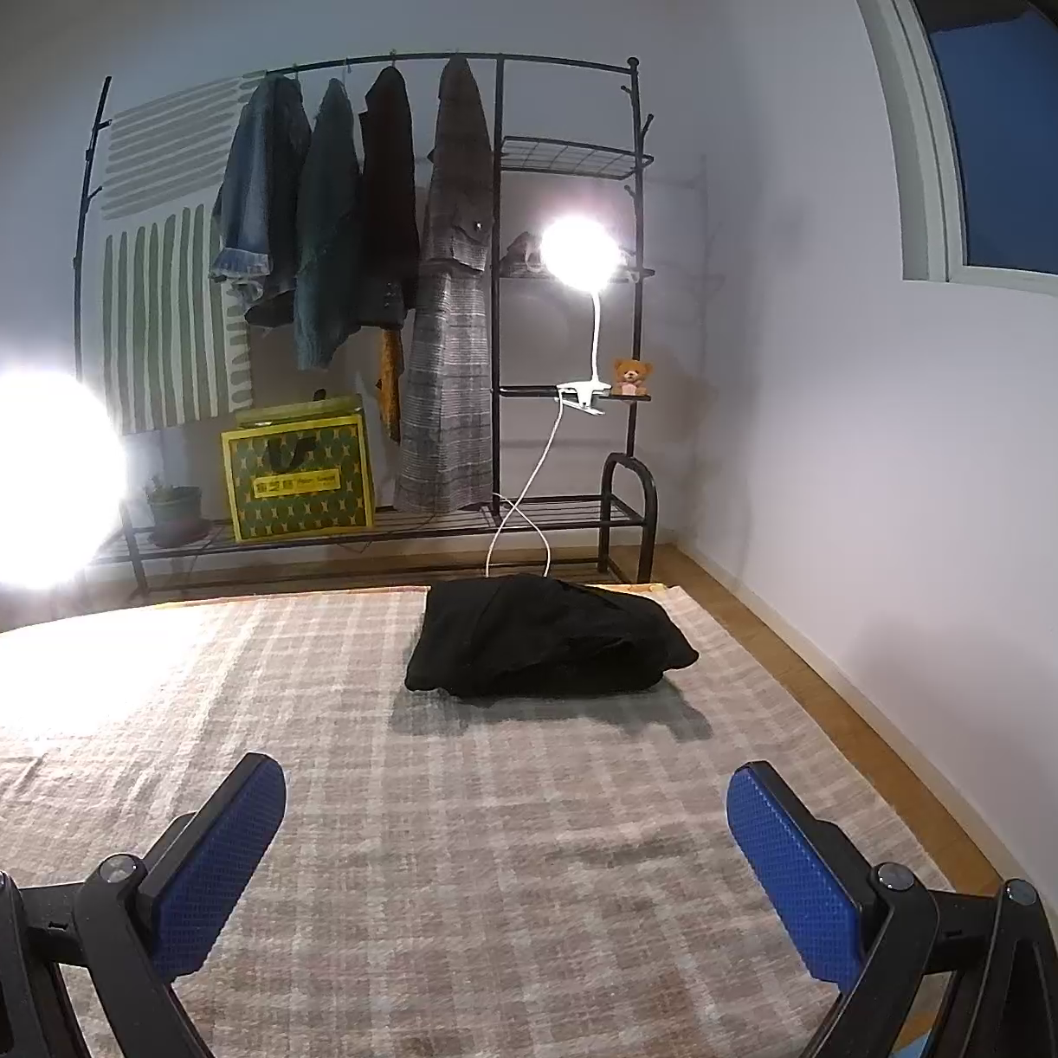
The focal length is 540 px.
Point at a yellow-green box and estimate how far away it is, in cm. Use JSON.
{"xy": [298, 473], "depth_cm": 111.3}
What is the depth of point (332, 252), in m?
0.822
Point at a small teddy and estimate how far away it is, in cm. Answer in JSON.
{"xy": [631, 377], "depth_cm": 120.8}
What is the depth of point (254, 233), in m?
0.732
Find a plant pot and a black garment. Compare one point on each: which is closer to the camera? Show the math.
Plant pot: at (175, 513), depth ≈ 116.3 cm
Black garment: at (547, 637), depth ≈ 53.7 cm
Depths: 53.7 < 116.3
Closer to the camera: black garment
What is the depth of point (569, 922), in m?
0.308
